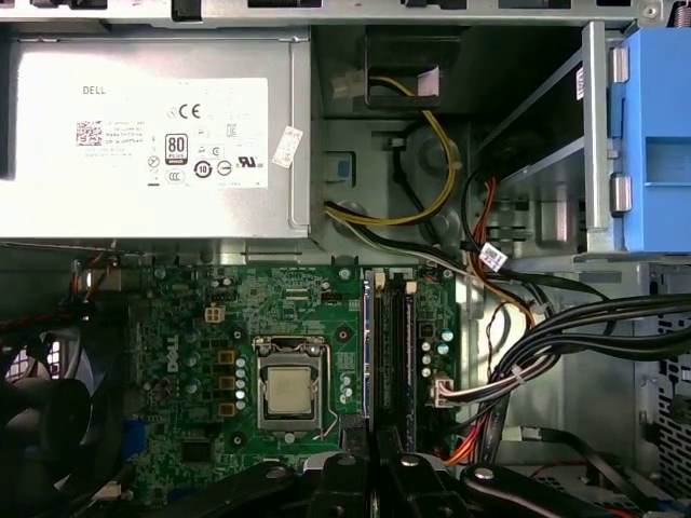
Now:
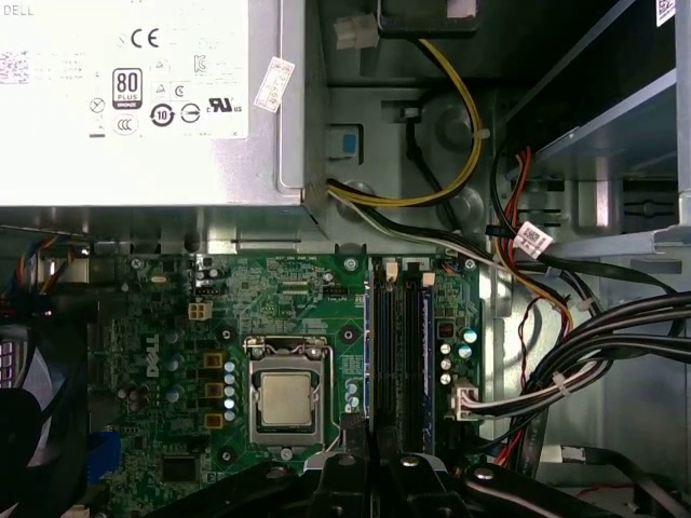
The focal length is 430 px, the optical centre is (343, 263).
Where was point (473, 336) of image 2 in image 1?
[450, 335]
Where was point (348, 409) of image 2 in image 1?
[342, 399]
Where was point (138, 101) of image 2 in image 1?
[185, 159]
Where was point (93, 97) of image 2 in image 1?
[150, 156]
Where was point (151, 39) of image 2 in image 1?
[194, 112]
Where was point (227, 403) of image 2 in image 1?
[238, 393]
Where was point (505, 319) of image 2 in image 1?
[479, 321]
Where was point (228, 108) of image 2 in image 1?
[252, 164]
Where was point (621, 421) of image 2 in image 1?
[578, 408]
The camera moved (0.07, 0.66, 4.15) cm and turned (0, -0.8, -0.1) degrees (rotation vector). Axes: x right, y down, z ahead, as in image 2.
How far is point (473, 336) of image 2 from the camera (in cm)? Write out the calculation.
Match in image 1: (450, 335)
Lens distortion: small
With the camera's turn undone = (450, 335) rotated by (0, 0.8, 0.1) degrees = (456, 335)
Shift in x = 456 - 473 = -17 px
Pixels from centre = 456 - 343 = 113 px
Depth = (focal length * move right - pixels from centre * move ahead) / shift = (430 * 0.07 - 113 * 4.15) / (-17) = (30.1 - 468.95) / (-17) = -438.85 / (-17) = 25.8 cm
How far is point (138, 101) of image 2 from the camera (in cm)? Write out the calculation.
Match in image 1: (185, 159)
Lens distortion: small
With the camera's turn undone = (185, 159) rotated by (0, 0.8, 0.1) degrees = (192, 159)
Shift in y = 159 - 101 = 58 px
Pixels from centre = 159 - 263 = -104 px
Depth = (focal length * move down - pixels from centre * move ahead) / shift = (430 * 0.66 - (-104) * 4.15) / 58 = (283.8 - (-431.6)) / 58 = 715.4 / 58 = 12.3 cm
